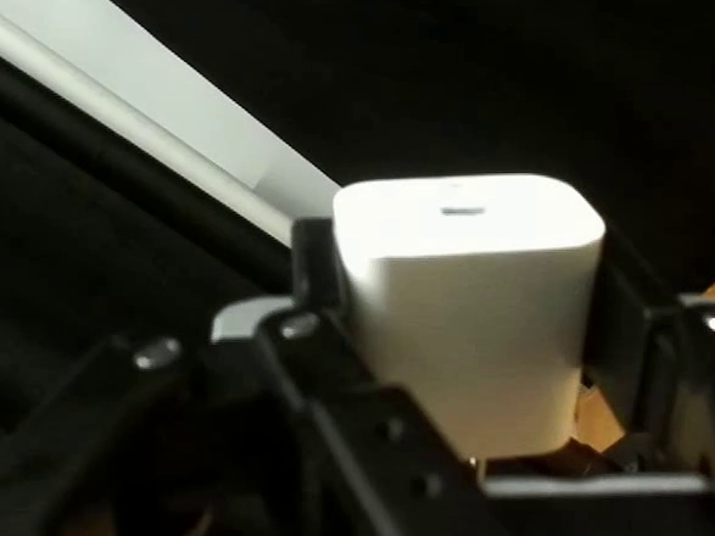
Tell me the distance from the viewpoint to the spot at pixel (564, 218).

roughly 5.7 inches

Range to the spot at pixel (59, 235)?

roughly 24.2 inches

Estimate, in the real 3D scene, the distance from the spot at pixel (564, 218) to the spot at pixel (165, 296).

roughly 20.2 inches

Measure the spot at pixel (10, 264) to the spot at pixel (185, 252), straight line.

roughly 4.8 inches

Range to the spot at pixel (165, 296)?

roughly 24.8 inches

